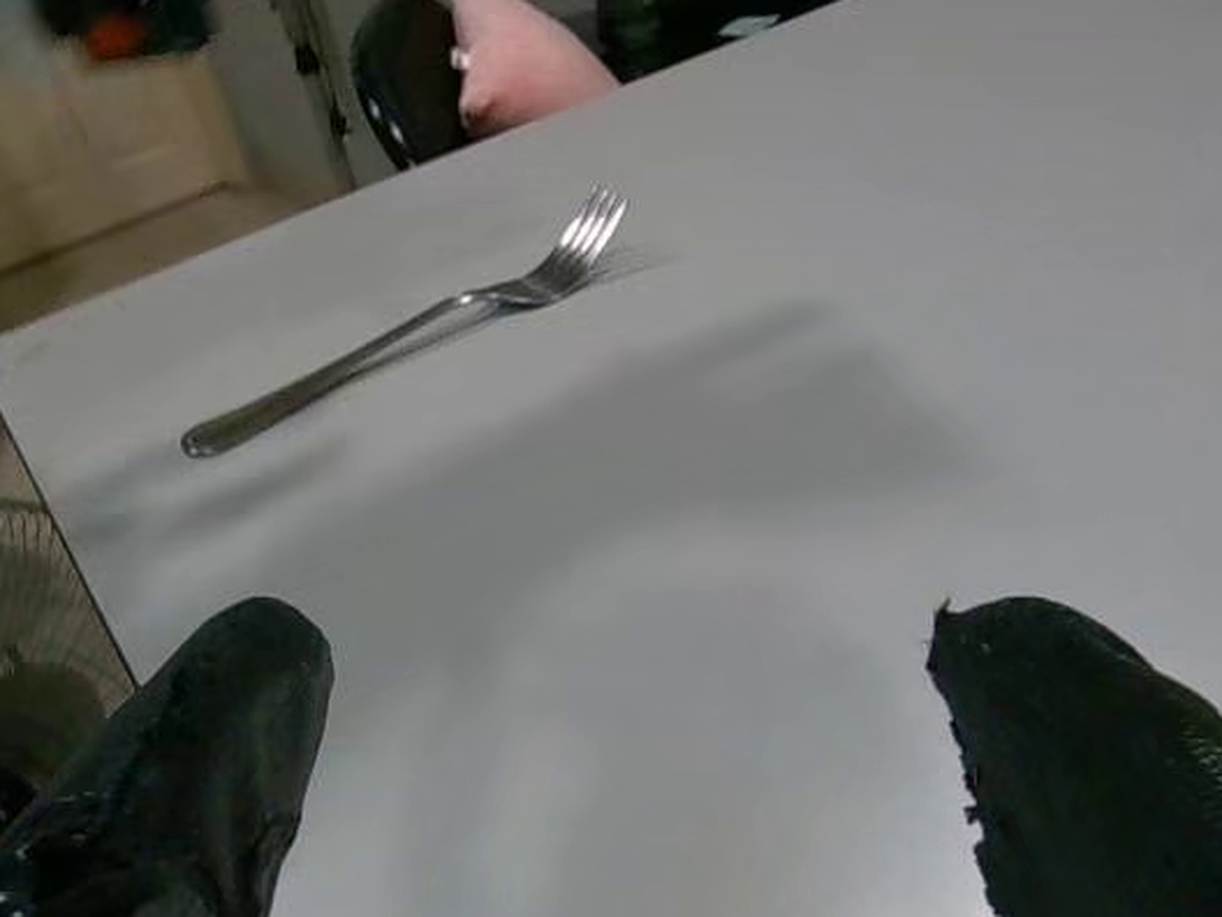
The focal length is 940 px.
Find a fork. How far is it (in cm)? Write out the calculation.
Pixel: (408, 332)
Edges: (228, 451), (621, 220)
Size in the image = √((621 - 228)² + (451 - 220)²) = 456 px
Real size ≈ 20.5 cm
Depth = focal length · real size / size in the image = 940 · 20.5 / 456 = 42.3 cm
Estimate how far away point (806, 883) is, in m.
0.207
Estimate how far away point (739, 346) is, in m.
0.367
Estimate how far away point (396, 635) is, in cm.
28.7
